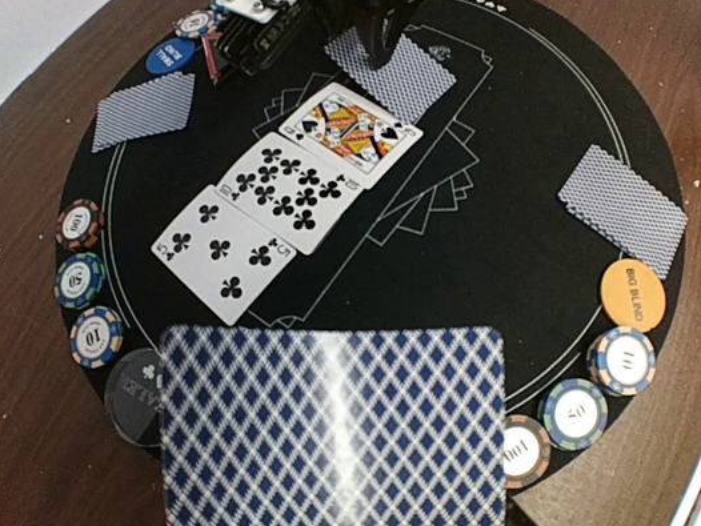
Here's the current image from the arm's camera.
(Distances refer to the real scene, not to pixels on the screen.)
How far is it from the spot at (56, 516) over to the spot at (391, 329)?
10.1 inches
What is the distance between the camera and the spot at (447, 153)?
11.6 inches
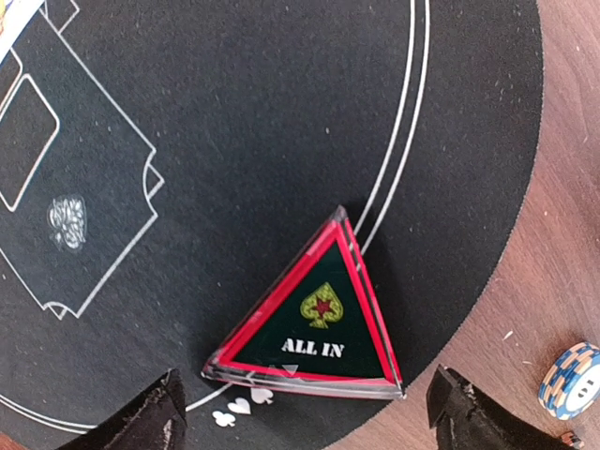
How far is it from the spot at (325, 125) over to the spot at (182, 302)?
2.8 inches
What is the distance between the camera and the spot at (375, 146)?
3.4 inches
